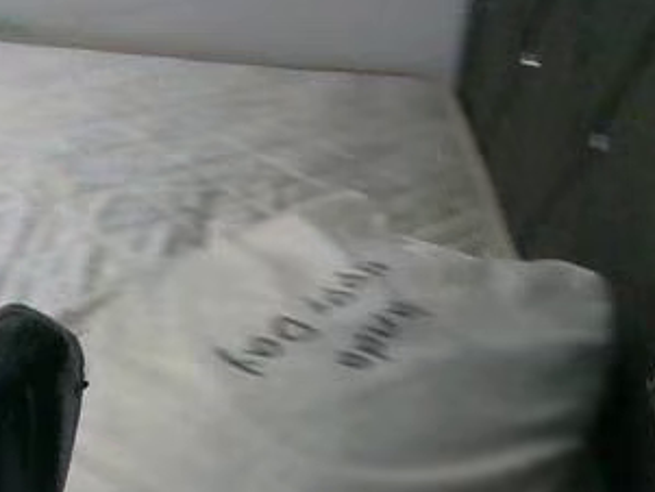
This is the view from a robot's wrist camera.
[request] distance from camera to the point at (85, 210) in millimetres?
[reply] Around 919 mm.
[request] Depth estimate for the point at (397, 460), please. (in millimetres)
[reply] 406 mm or so.
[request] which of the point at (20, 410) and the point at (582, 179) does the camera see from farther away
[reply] Farther: the point at (582, 179)
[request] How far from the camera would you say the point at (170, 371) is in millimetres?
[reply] The point at (170, 371) sits about 432 mm away.
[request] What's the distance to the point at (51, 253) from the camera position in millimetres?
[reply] It's roughly 837 mm from the lens.
